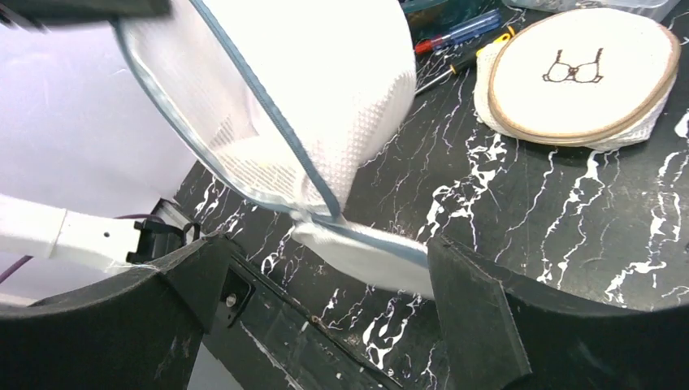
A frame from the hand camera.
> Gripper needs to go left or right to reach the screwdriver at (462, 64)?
Right
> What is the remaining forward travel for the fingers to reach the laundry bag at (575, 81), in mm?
Roughly 245mm
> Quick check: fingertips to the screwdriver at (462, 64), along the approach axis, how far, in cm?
Roughly 35.7cm
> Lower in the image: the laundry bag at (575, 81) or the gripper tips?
The gripper tips
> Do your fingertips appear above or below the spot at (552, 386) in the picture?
Above
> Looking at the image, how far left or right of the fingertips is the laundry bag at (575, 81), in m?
Right 0.254m
